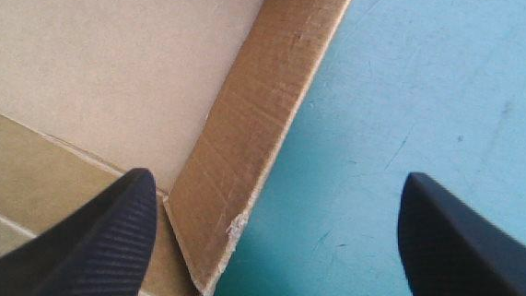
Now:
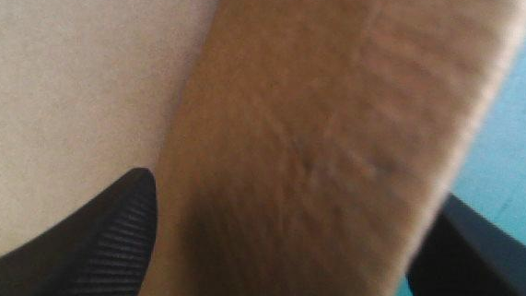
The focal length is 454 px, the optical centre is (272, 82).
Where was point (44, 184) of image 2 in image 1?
[144, 116]
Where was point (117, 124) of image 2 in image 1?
[192, 82]
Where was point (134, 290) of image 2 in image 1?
on the gripper
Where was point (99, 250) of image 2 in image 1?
on the gripper
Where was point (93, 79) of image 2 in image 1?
[183, 56]
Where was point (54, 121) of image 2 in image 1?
[157, 79]
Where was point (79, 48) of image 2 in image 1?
[178, 39]
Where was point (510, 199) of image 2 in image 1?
[414, 140]
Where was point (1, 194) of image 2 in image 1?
[116, 122]
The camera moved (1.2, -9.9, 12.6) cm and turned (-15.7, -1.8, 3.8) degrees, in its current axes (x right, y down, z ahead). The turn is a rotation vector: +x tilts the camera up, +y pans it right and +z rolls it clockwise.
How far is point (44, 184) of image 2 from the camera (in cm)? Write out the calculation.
Match in image 1: (144, 116)
Lens distortion: small
Corrected for the turn = (144, 116) rotated by (15.7, 1.8, -3.8) degrees = (156, -1)
Shift in y = -1 - 184 = -185 px
Pixels from centre = -1 - 82 = -83 px
Depth = (focal length * move down - pixels from centre * move ahead) / shift = (454 * (-9.9) - (-83) * 12.6) / (-185) = (-4494.6 - (-1045.8)) / (-185) = -3448.8 / (-185) = 18.6 cm
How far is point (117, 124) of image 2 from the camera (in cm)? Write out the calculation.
Match in image 1: (192, 82)
Lens distortion: small
Corrected for the turn = (192, 82) rotated by (15.7, 1.8, -3.8) degrees = (200, -40)
Shift in y = -40 - 124 = -164 px
Pixels from centre = -40 - 82 = -122 px
Depth = (focal length * move down - pixels from centre * move ahead) / shift = (454 * (-9.9) - (-122) * 12.6) / (-164) = (-4494.6 - (-1537.2)) / (-164) = -2957.4 / (-164) = 18.0 cm
